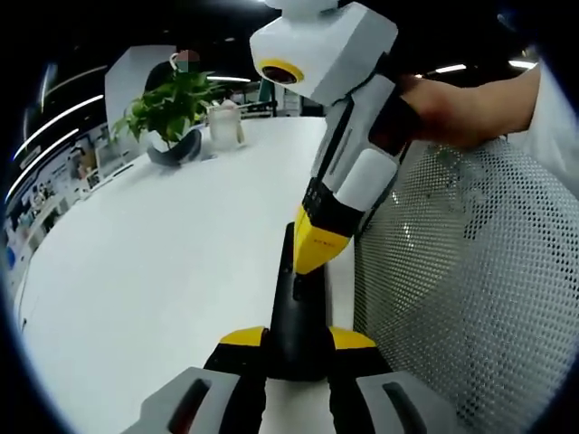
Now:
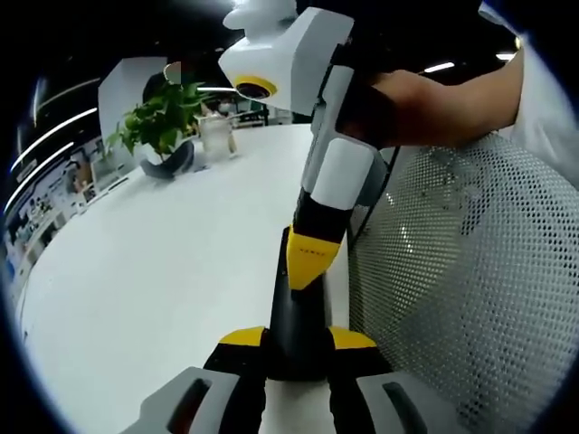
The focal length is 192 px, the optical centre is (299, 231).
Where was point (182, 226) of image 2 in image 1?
[187, 215]
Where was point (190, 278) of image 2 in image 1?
[193, 268]
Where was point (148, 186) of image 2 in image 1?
[154, 174]
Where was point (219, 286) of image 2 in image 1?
[222, 277]
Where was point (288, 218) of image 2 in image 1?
[294, 211]
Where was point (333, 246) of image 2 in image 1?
[342, 245]
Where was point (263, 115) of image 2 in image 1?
[272, 106]
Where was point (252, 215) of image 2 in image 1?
[259, 207]
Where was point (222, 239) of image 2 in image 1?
[227, 229]
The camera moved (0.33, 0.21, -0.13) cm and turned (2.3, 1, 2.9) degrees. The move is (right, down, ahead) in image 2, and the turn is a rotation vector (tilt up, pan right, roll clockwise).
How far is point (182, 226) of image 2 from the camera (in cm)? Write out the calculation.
Match in image 1: (187, 215)
Lens distortion: too large to triangulate
Estimated depth ≈ 24.5 cm
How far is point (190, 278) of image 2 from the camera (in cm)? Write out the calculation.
Match in image 1: (193, 268)
Lens distortion: too large to triangulate
Estimated depth ≈ 16.9 cm
